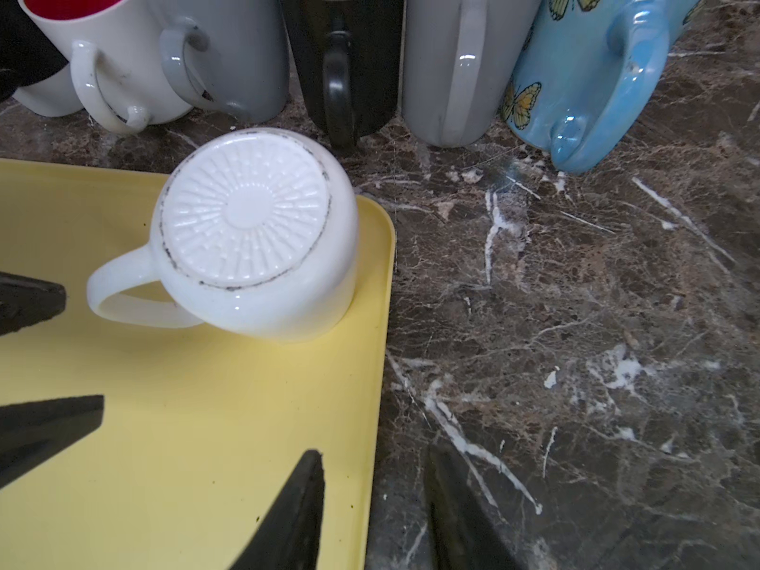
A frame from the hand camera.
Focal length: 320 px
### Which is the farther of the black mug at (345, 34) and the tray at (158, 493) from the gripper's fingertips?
the black mug

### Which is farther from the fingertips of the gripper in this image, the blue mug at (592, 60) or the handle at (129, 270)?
the blue mug

